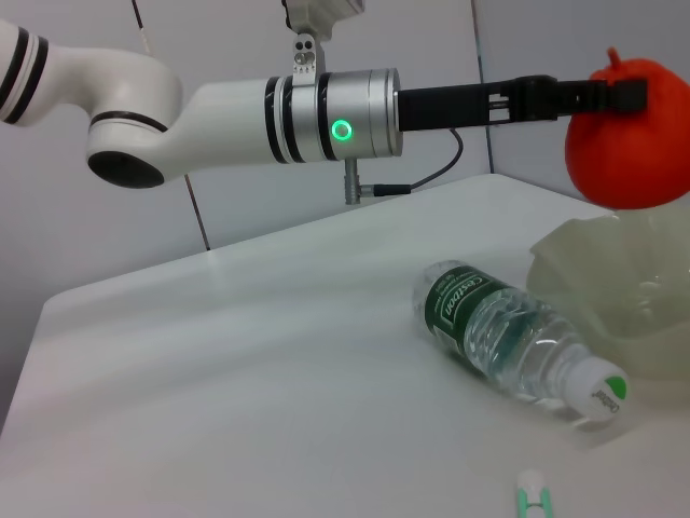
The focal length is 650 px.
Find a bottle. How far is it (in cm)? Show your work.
Location: (509, 337)
Edge pixels: (495, 383), (544, 304)
Apparent size = √((544 − 495)² + (383 − 304)²) = 93 px
Actual size ≈ 5.8 cm
Distance = focal length × actual size / apparent size = 650 × 5.8 / 93 = 40.5 cm
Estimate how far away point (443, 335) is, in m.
0.44
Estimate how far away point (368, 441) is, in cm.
39.9
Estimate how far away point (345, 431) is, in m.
0.41
